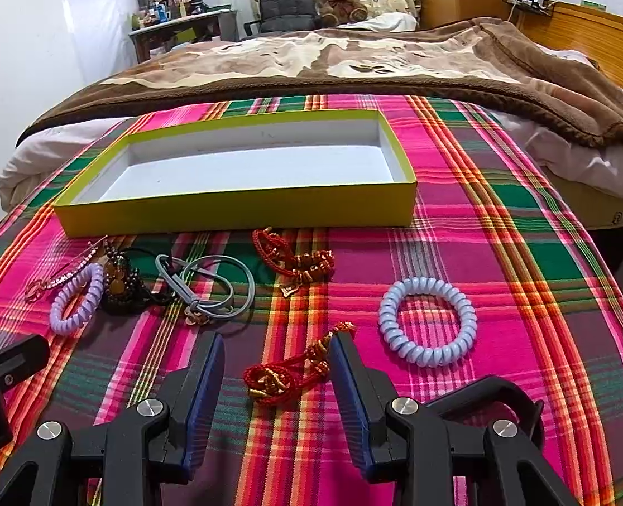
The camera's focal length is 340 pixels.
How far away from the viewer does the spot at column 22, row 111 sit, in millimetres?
1131mm
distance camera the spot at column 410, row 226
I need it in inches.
9.1in
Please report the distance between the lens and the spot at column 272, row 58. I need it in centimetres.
101.3cm
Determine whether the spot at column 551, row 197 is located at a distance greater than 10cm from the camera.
yes
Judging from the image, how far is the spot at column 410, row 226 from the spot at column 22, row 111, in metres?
1.851m
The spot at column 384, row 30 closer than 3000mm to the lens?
yes
